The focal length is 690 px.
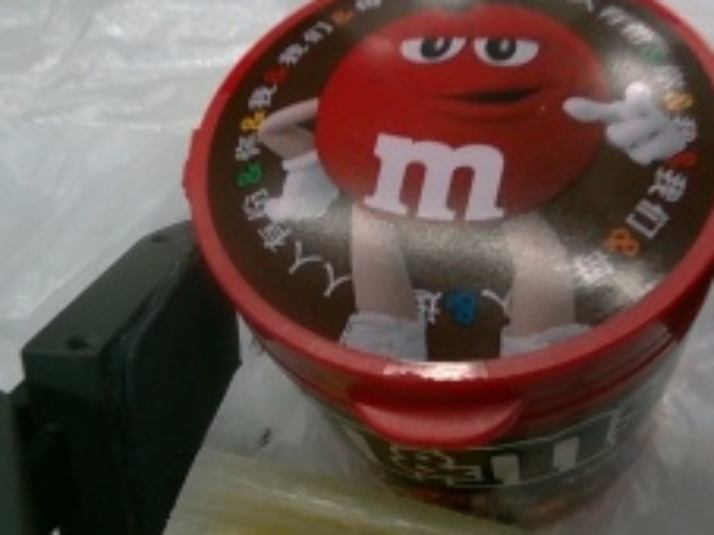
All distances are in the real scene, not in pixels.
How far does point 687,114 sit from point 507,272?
0.093 feet

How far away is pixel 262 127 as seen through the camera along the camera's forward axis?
7.1 centimetres

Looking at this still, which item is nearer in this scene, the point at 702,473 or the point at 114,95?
the point at 702,473

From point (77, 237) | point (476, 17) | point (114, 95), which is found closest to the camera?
point (476, 17)

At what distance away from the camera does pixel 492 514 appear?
8.6 centimetres

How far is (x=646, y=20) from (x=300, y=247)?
5.0 cm

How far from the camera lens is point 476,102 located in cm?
7.4

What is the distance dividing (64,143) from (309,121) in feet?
0.504

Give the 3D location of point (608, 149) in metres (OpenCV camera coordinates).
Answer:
(0.026, -0.012, 0.069)

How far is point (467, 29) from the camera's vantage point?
0.082 metres

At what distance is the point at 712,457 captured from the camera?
11.6 centimetres

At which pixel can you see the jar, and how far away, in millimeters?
(467, 174), 63 millimeters

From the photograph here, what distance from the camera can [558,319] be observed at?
5.4 cm

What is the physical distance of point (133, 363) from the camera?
0.222ft

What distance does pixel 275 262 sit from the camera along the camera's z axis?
0.062 metres

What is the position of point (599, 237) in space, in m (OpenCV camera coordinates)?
(0.023, -0.003, 0.064)

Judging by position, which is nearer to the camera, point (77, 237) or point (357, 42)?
point (357, 42)
